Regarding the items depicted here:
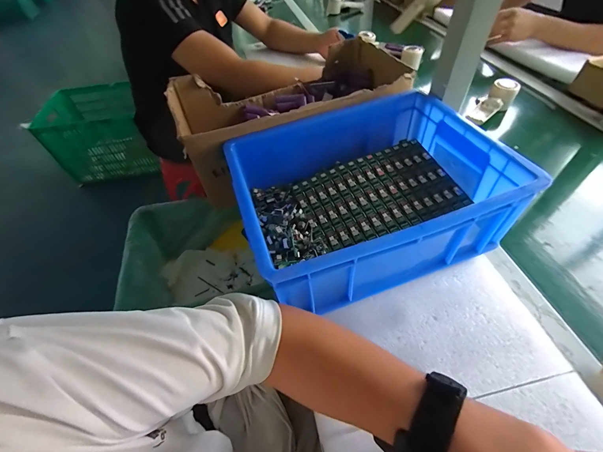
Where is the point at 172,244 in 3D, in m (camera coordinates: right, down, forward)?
(-0.519, 0.073, 1.130)

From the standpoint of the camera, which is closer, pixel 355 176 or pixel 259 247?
pixel 259 247

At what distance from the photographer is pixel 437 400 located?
0.177 metres

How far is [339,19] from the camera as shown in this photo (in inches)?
51.29

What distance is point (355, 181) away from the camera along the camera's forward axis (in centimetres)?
42.9

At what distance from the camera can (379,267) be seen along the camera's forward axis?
38.6 centimetres

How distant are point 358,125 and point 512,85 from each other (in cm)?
48.4

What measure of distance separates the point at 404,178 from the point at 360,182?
0.214 feet

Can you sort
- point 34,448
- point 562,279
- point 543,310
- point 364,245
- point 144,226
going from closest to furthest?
point 34,448
point 364,245
point 543,310
point 562,279
point 144,226

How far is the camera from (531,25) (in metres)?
0.803

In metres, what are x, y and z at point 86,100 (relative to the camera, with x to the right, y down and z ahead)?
(-1.423, -0.831, 1.860)

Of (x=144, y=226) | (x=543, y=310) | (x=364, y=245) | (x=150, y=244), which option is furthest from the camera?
(x=144, y=226)

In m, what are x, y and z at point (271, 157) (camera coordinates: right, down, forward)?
(-0.050, -0.112, 0.463)

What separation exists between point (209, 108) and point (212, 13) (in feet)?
1.676

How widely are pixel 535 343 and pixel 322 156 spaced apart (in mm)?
387

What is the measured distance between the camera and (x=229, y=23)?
0.947 meters

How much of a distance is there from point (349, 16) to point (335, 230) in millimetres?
1385

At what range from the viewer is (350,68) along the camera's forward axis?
64.3 centimetres

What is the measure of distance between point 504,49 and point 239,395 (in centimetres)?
113.7

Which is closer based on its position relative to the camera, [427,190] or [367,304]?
[367,304]

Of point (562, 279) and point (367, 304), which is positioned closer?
point (367, 304)

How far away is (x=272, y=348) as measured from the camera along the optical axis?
22.2 cm

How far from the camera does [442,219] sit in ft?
0.947
